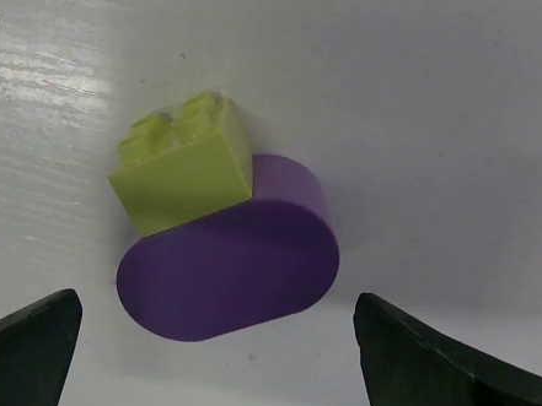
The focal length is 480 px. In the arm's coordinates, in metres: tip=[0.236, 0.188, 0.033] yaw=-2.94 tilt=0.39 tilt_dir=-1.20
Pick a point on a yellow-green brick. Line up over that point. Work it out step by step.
Yellow-green brick: pixel (180, 173)
Spot straight below the gripper: (214, 302)
Offset right in the picture ~ -0.007 m
Offset up in the picture ~ 0.046 m
Picture right, in the arm's axes = (cos(yaw), sin(yaw)) = (cos(-2.94), sin(-2.94)) = (-0.980, -0.200)
Picture up, in the arm's axes = (-sin(yaw), cos(yaw)) = (0.200, -0.980)
Move = offset right * picture right + offset up * picture up = -0.007 * (-0.980, -0.200) + 0.046 * (0.200, -0.980) = (0.016, -0.044) m
New position = tip + move = (0.236, 0.188) + (0.016, -0.044) = (0.252, 0.144) m
Distance to move = sqrt(0.016**2 + (-0.044)**2) = 0.047 m
Lined up to begin with (within 0.02 m)? 0.047 >= 0.02, so no
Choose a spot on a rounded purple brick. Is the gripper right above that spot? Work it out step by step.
Rounded purple brick: pixel (229, 264)
Spot straight below the gripper: (214, 302)
Offset right in the picture ~ 0.005 m
Offset up in the picture ~ 0.020 m
Picture right, in the arm's axes = (cos(yaw), sin(yaw)) = (cos(-2.94), sin(-2.94)) = (-0.980, -0.200)
Picture up, in the arm's axes = (-sin(yaw), cos(yaw)) = (0.200, -0.980)
Move = offset right * picture right + offset up * picture up = 0.005 * (-0.980, -0.200) + 0.020 * (0.200, -0.980) = (-0.001, -0.021) m
New position = tip + move = (0.236, 0.188) + (-0.001, -0.021) = (0.235, 0.167) m
Distance to move = sqrt((-0.001)**2 + (-0.021)**2) = 0.021 m
Lined up (within 0.02 m)? 0.021 >= 0.02, so no
